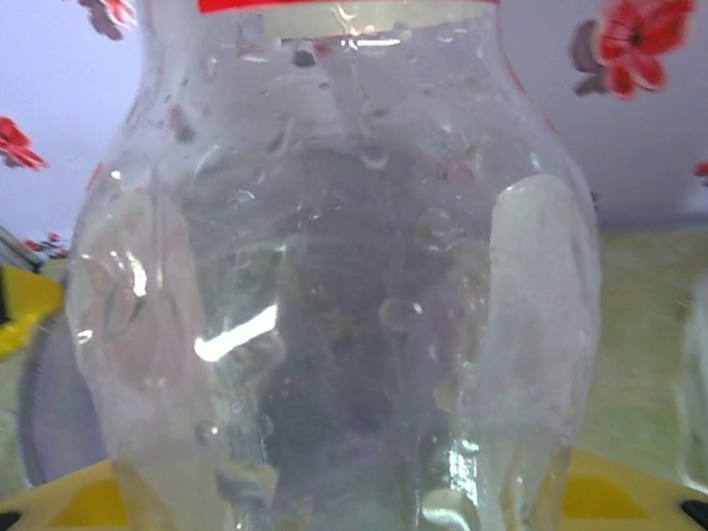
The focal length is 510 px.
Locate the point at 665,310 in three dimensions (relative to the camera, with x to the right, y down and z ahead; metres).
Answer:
(0.300, 0.043, 0.498)

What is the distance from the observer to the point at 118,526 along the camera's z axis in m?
0.063

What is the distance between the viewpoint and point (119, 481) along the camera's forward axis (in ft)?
0.236

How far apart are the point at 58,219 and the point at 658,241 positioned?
82.1 centimetres

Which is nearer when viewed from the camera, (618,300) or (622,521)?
(622,521)

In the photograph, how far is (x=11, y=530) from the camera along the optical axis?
60 mm

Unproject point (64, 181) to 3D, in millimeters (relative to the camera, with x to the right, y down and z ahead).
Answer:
(-407, -118, 699)

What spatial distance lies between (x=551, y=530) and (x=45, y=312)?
13.23 inches

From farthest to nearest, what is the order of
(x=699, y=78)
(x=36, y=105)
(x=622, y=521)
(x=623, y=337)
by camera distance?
(x=36, y=105) > (x=623, y=337) > (x=699, y=78) > (x=622, y=521)

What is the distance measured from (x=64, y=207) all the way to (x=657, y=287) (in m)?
0.782

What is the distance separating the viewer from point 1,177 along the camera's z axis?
0.716 metres

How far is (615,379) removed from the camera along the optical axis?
47.5cm

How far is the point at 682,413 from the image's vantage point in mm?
438

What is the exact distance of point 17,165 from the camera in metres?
0.687

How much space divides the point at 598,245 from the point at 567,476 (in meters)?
0.538

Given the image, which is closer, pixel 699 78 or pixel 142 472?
pixel 142 472

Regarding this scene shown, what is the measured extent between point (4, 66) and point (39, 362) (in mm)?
422

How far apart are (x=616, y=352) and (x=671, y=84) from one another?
0.244 m

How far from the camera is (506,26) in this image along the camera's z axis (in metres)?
0.424

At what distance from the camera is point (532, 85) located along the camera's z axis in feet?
1.524

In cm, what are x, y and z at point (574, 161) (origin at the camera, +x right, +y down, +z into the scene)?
(22.6, -10.6, 52.4)

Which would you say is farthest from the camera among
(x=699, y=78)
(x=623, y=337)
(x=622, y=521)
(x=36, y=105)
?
(x=36, y=105)
